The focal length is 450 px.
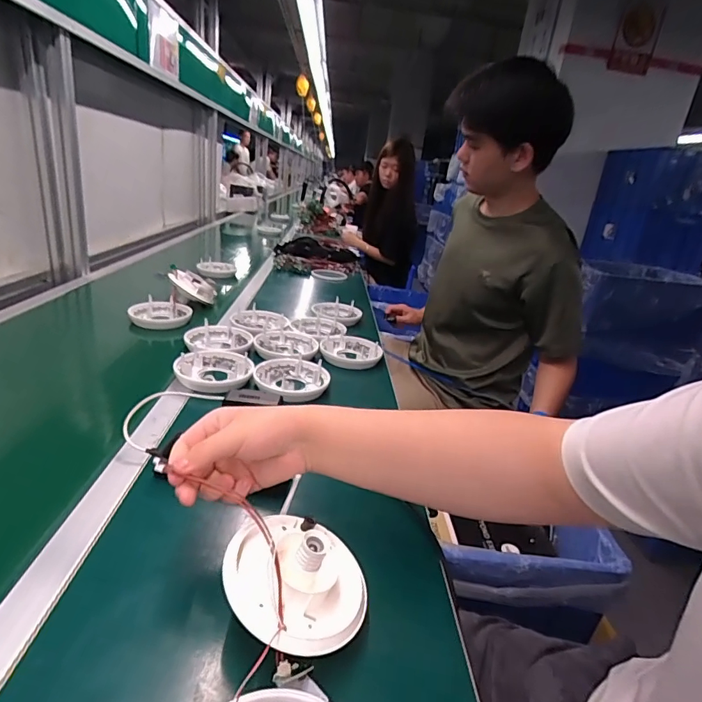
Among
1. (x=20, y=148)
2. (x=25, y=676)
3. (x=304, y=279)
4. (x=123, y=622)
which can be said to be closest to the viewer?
(x=25, y=676)

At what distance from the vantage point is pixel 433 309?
3.880 ft

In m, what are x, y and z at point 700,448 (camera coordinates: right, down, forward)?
(0.220, 0.062, 0.283)

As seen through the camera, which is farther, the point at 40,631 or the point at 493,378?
the point at 493,378

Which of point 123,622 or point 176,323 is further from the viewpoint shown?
point 176,323

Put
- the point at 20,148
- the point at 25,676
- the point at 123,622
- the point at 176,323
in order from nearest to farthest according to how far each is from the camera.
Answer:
the point at 25,676 < the point at 123,622 < the point at 176,323 < the point at 20,148

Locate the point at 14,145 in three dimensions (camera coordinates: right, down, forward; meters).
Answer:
(-0.806, -0.492, 1.074)

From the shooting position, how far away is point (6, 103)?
1.045 meters

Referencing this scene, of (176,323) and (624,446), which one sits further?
(176,323)

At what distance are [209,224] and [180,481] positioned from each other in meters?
2.322

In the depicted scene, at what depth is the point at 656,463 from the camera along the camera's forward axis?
1.001 feet

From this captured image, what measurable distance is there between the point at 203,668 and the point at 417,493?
22.1 cm

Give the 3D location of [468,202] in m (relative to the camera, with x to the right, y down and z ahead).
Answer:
(0.303, -0.382, 1.152)

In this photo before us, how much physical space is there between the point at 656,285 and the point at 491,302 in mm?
1079

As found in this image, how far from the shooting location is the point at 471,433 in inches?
16.26

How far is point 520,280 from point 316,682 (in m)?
0.860

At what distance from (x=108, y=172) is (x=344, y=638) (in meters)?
1.848

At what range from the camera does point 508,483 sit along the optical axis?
15.83 inches

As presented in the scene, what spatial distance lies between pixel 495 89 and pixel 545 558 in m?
0.791

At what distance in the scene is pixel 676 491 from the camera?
0.979 feet

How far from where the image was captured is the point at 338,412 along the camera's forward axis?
0.437 meters

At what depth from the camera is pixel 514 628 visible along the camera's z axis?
0.549 meters

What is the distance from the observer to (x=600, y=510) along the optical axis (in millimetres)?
357
